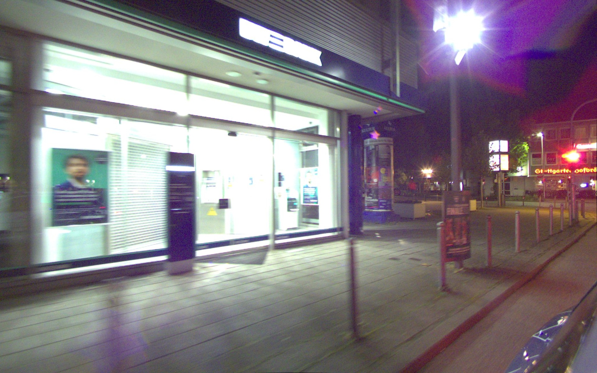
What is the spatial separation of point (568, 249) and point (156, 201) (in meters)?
9.32

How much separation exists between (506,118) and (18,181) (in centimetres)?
5178

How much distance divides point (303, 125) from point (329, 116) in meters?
1.59

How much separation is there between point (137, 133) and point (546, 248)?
9370 mm

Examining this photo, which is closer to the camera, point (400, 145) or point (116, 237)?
point (116, 237)

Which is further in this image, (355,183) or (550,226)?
(550,226)

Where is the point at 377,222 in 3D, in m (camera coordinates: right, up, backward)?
(3.28, -1.49, -12.21)

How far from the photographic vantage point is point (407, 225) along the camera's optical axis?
1150 cm

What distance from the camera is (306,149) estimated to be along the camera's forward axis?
11094 millimetres

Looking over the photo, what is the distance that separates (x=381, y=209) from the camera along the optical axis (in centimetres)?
1249

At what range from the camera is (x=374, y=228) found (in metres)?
10.3

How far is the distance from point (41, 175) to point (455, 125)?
6637mm

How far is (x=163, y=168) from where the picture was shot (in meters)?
5.46

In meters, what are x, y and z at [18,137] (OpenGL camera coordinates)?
(-3.82, 0.60, -4.26)

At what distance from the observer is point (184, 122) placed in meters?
5.69

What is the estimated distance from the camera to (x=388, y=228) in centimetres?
1037

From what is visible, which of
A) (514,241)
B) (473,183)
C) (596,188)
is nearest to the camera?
(514,241)

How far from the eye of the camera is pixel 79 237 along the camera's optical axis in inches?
241

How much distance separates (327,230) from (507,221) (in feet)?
29.7

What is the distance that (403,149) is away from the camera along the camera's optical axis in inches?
2161

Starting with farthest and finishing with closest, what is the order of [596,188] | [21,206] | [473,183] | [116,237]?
[473,183] > [596,188] > [116,237] > [21,206]

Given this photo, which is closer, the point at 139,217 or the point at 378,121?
the point at 139,217

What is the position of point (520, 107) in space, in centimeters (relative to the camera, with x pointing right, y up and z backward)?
(3079, 996, -4210)
